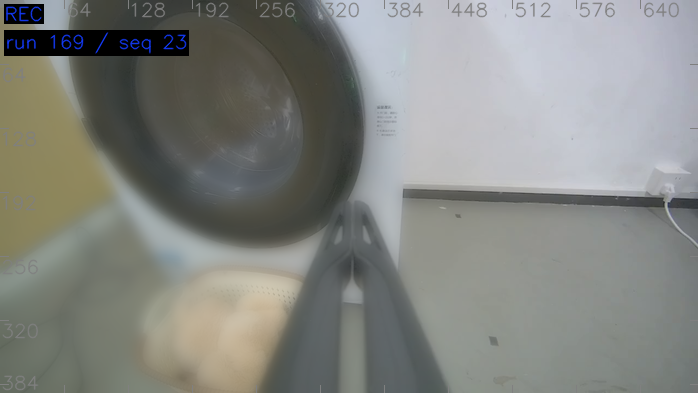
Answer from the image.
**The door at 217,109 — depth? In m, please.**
About 0.483 m

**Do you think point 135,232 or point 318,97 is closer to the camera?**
Point 318,97

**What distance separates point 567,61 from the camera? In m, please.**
About 0.722 m

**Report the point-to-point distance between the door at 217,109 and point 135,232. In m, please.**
About 0.817 m

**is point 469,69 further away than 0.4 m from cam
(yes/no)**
Yes

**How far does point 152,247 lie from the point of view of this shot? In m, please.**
About 0.657 m

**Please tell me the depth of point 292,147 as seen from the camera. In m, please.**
About 0.480 m

